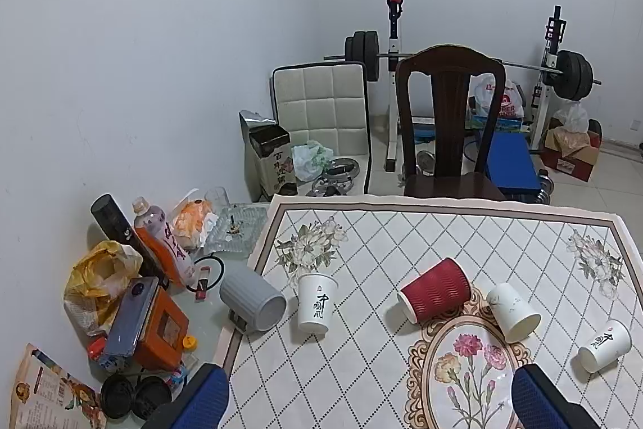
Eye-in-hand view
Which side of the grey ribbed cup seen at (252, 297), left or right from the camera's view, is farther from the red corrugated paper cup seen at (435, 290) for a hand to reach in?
Left.

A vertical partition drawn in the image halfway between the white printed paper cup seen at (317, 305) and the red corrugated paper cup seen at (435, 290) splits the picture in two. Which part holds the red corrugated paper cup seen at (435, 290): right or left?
Right.

